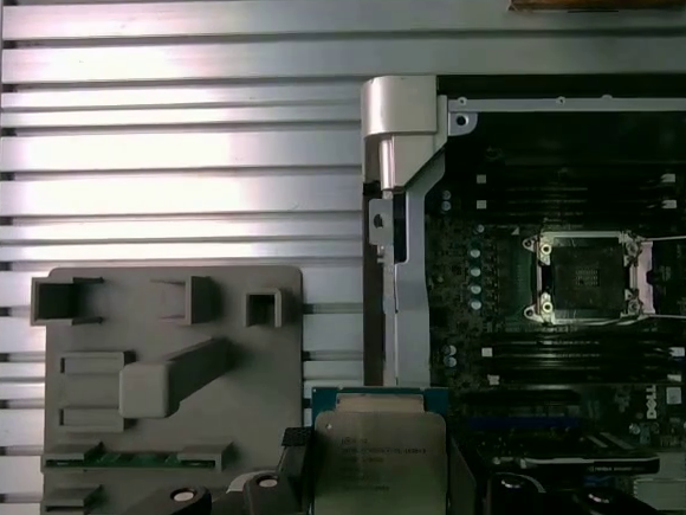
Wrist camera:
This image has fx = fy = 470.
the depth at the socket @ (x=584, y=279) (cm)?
37.1 cm
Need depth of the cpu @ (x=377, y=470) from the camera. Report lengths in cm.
14.9 cm
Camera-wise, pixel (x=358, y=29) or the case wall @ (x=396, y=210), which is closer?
the case wall @ (x=396, y=210)
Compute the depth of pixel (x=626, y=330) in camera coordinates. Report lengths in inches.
14.5 in
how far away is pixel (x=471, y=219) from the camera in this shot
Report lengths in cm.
37.8 cm
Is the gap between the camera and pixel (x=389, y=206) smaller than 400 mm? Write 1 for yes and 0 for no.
1
